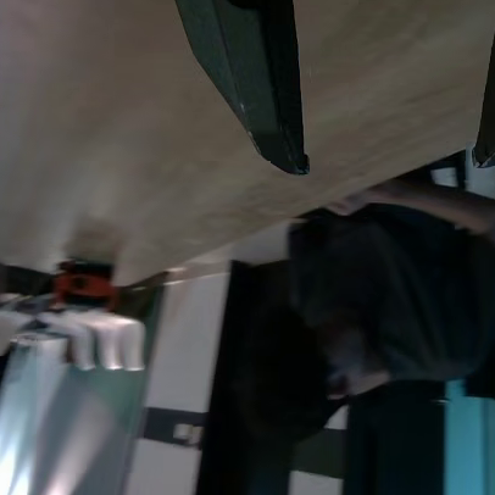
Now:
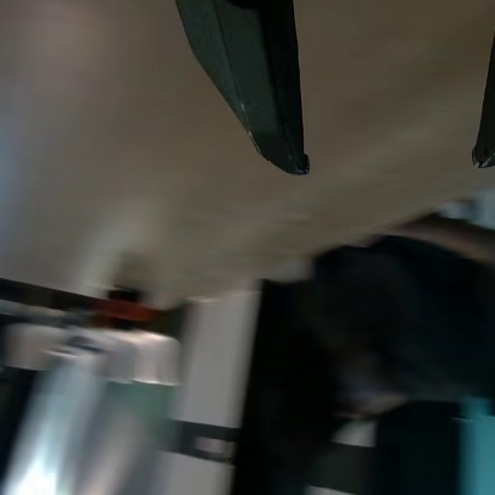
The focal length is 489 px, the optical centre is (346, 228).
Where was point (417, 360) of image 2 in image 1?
[406, 337]
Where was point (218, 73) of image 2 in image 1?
on the gripper
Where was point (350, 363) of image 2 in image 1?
[334, 342]
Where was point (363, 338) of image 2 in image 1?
[348, 315]
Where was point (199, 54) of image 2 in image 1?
on the gripper
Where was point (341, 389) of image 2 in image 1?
[325, 369]
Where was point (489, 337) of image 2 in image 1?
[482, 312]
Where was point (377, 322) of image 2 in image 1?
[363, 298]
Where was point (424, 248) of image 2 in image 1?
[415, 217]
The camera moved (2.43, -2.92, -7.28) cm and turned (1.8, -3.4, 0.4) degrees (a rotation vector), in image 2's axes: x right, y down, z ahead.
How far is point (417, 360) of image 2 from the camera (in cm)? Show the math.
Match in image 1: (406, 337)
Lens distortion: small
Without the rotation = (406, 337) rotated by (-1.8, 3.4, -0.4) degrees = (437, 354)
Parallax in x = 437 - 417 = 20 px
Pixels from centre = 437 - 346 = 91 px
Depth = (focal length * move right - pixels from centre * move ahead) / parallax = (489 * 2.43 - 91 * (-7.28)) / 20 = (1188.27 - (-662.48)) / 20 = 1850.75 / 20 = 92.5 cm
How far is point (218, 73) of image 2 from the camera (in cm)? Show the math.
Match in image 1: it moves with the camera, so can't triangulate
Depth ~ 7.3 cm
